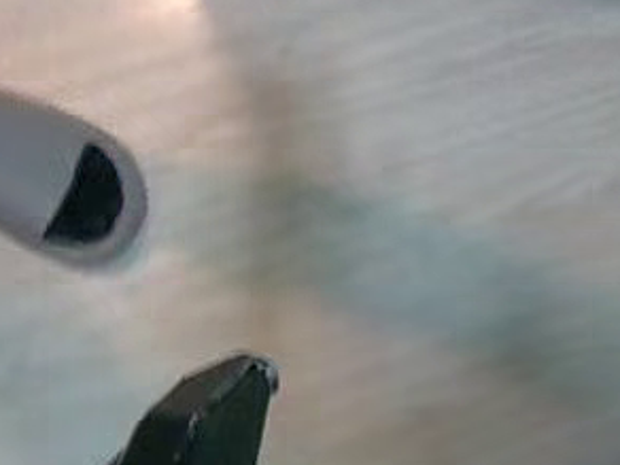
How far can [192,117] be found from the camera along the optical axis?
0.738 meters

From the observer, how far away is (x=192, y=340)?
68.3cm

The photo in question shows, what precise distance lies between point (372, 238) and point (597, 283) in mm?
186

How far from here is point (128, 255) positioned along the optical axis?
27.78 inches

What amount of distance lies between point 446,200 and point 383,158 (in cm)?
6.4

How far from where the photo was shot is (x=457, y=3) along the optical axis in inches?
29.97

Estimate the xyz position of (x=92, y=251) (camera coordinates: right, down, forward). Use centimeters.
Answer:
(-16.5, 1.5, 70.5)

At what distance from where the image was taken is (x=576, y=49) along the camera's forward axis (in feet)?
2.430

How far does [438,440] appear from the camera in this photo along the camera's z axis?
64.5 centimetres

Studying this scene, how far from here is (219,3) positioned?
770 millimetres

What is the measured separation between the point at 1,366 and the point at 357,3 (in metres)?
0.410

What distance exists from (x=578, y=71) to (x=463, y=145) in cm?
12.8

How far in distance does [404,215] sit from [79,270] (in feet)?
0.835

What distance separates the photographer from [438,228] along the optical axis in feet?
2.277

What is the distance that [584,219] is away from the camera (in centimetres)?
68.9

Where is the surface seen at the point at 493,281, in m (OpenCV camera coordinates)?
(0.146, 0.039, 0.678)

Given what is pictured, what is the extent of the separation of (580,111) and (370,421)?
31.7cm

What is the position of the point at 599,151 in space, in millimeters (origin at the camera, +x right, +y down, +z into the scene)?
(245, -69, 708)
